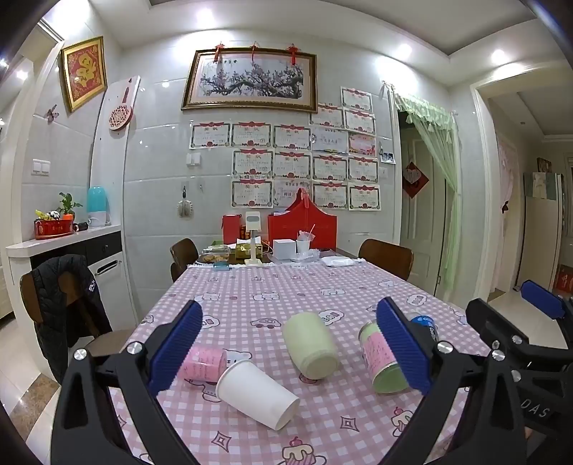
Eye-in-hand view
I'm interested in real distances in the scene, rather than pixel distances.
- dist the point at (328, 316) to the point at (150, 219): 1.36 metres
- depth order the point at (328, 316) vs the point at (150, 219) - farther: the point at (150, 219)
- camera-nearest of the point at (202, 381) and the point at (414, 185): the point at (202, 381)
- the point at (363, 70) depth value: 1.41 metres
